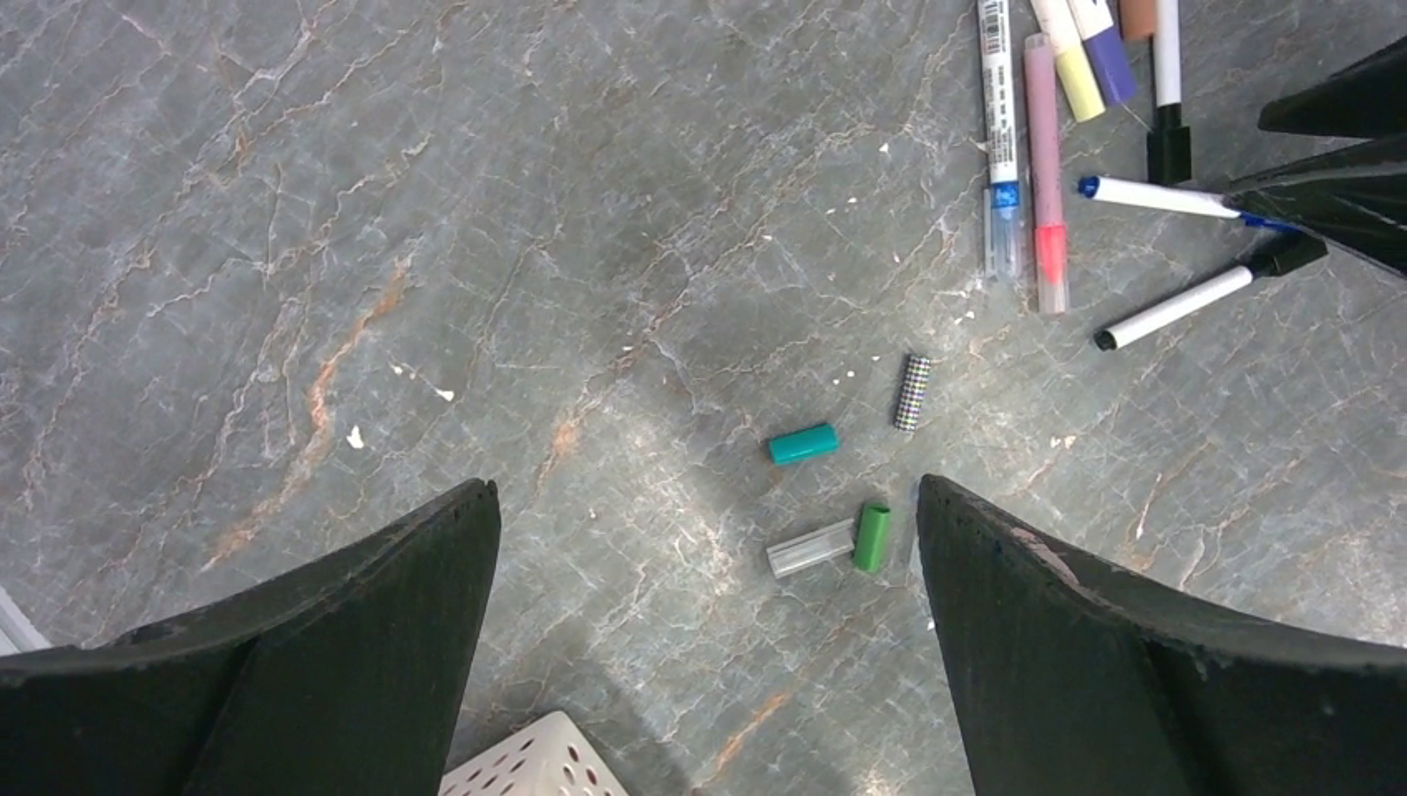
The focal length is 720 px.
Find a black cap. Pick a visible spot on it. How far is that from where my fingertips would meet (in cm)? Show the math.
Where the fingertips would meet: at (705, 490), depth ≈ 14.9 cm
Black cap: at (1170, 140), depth ≈ 30.7 cm
Forward = object depth - fingertip depth = 30.7 - 14.9 = 15.8 cm
Right of the fingertips ≈ 19.9 cm
Down from the fingertips ≈ -13.1 cm
Total distance = sqrt(forward^2 + right^2 + down^2) = sqrt(15.8^2 + 19.9^2 + (-13.1)^2) = 28.6 cm
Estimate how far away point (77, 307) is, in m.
0.315
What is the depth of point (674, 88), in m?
0.308
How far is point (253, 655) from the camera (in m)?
0.069
